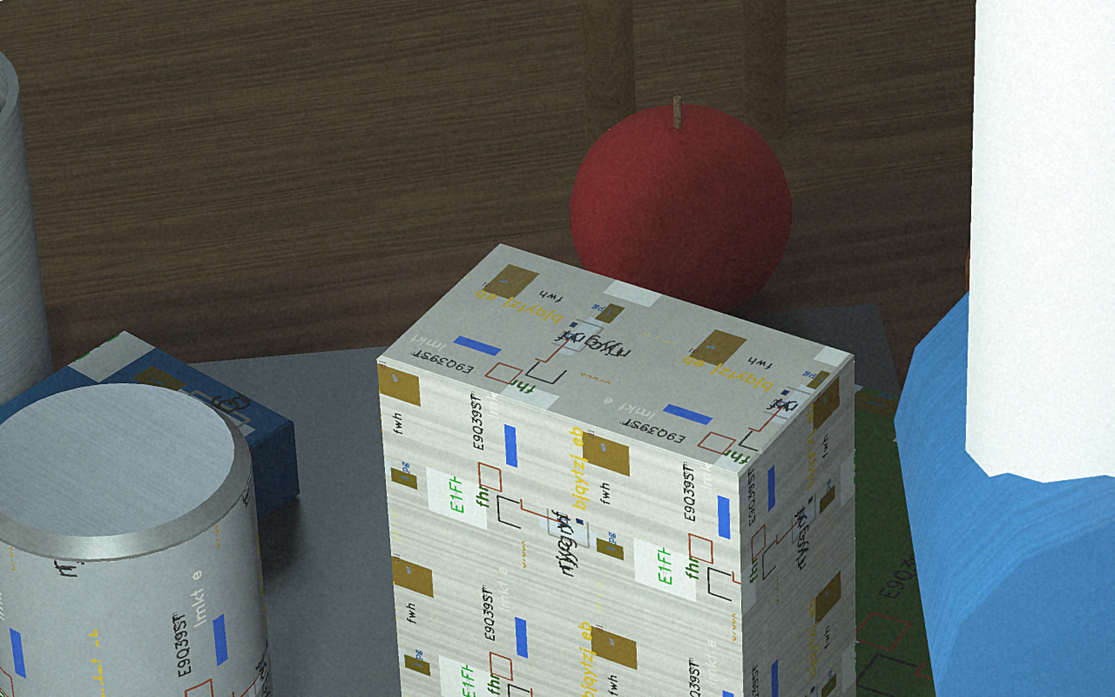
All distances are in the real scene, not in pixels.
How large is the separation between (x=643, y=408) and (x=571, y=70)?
2.021 metres

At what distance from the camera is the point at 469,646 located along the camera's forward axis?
1.249 m

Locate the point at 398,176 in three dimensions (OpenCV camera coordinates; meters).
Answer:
(-0.100, -0.108, 3.107)

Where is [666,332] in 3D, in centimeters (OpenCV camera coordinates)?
(2.7, -0.4, 121.5)

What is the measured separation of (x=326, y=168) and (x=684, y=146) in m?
1.657

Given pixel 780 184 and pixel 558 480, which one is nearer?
pixel 558 480

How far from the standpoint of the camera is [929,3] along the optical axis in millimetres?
3250

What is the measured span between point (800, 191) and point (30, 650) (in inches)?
72.29

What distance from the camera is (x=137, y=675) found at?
1.268 meters

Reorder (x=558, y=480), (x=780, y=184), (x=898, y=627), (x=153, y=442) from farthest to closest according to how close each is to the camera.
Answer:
(x=780, y=184), (x=898, y=627), (x=153, y=442), (x=558, y=480)

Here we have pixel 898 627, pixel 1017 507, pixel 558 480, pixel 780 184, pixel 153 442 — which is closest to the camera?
pixel 1017 507

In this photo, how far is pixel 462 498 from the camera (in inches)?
48.10

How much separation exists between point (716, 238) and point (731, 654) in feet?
0.943

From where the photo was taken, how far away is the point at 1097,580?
40.48 inches

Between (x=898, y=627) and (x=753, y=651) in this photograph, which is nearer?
(x=753, y=651)

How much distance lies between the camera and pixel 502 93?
318.1 cm

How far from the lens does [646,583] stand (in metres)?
1.202

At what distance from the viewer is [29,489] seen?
1264 mm

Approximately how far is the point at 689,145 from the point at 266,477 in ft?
0.537

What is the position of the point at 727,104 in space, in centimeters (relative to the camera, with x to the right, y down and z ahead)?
(10.9, -15.5, 316.0)

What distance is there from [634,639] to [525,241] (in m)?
0.347

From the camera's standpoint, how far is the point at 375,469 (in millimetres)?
1449

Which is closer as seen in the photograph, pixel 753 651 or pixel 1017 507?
pixel 1017 507
